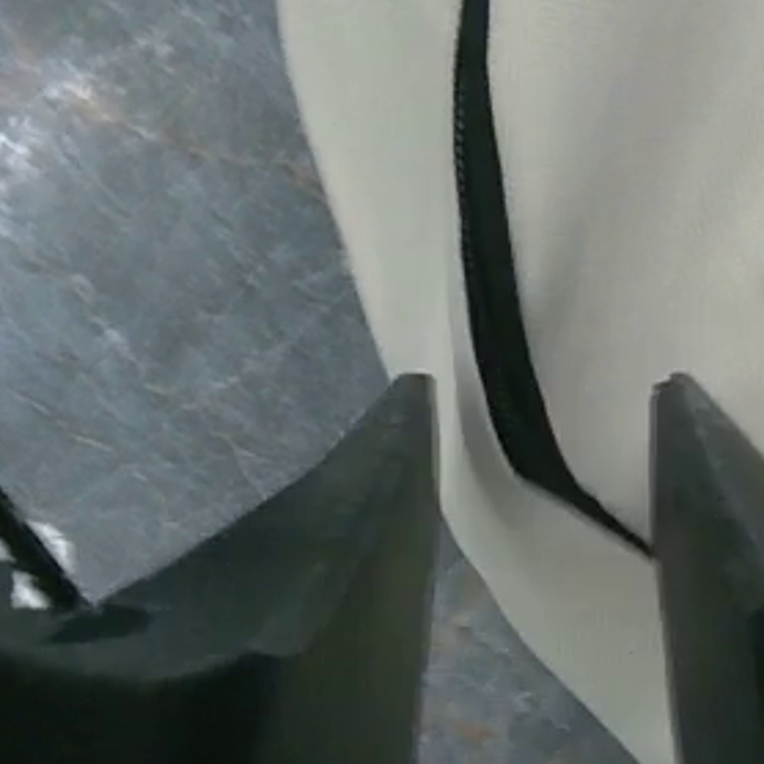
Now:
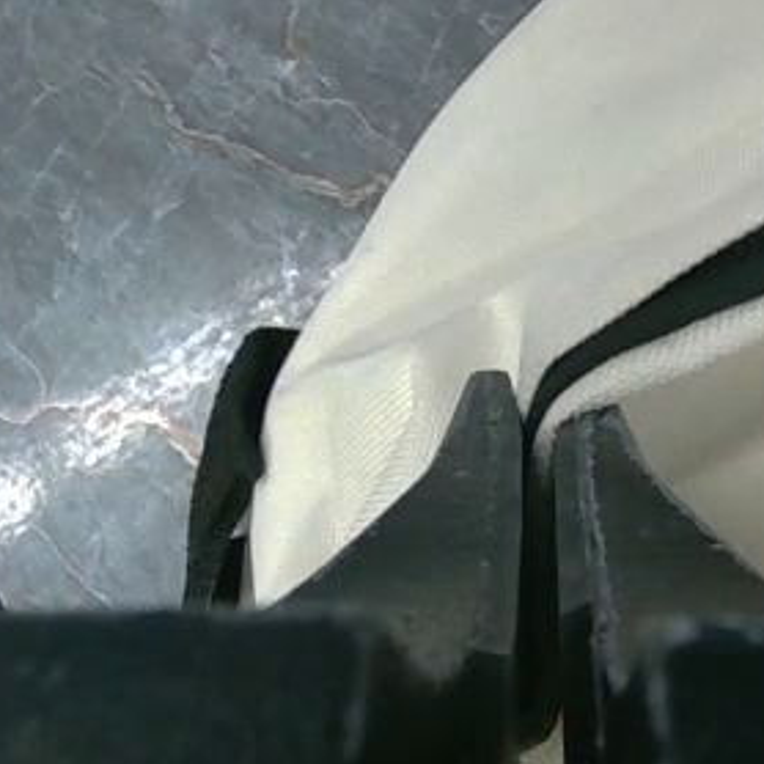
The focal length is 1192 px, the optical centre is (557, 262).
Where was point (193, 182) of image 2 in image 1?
out of view
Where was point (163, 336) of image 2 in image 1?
out of view
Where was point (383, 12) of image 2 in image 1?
out of view
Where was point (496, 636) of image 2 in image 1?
on the gripper
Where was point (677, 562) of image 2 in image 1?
on the gripper
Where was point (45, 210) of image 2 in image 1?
out of view
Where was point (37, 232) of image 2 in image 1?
out of view
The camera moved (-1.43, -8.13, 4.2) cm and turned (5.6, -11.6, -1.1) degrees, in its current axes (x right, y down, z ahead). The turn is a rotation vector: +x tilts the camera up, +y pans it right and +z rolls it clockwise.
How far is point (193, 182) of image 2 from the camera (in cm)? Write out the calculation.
In image 1: out of view, so can't triangulate
Estimated depth ≈ 25.6 cm
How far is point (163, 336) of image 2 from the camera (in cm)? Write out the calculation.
In image 1: out of view, so can't triangulate
Estimated depth ≈ 25.0 cm
